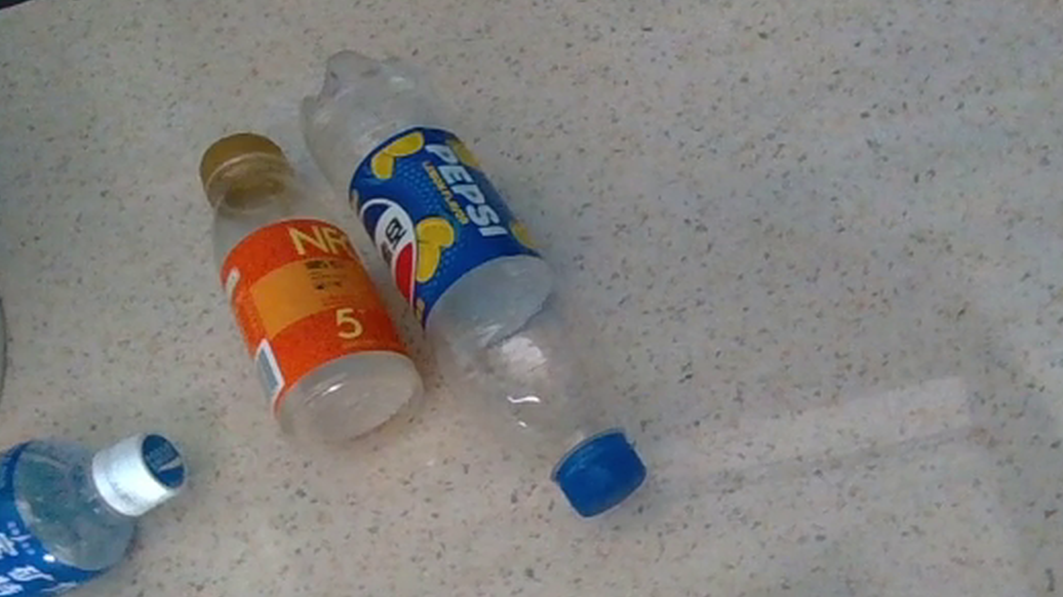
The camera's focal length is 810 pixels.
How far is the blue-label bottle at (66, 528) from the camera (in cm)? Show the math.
Actual size ≈ 6.1 cm
Edges: (25, 442), (91, 579)
Size in pixels = √((91 - 25)² + (579 - 442)²) = 152 px
Depth = focal length · actual size / size in pixels = 810 · 6.1 / 152 = 32.5 cm
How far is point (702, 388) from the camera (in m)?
0.332
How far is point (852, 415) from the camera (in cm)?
31.6
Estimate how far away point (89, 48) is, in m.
0.479
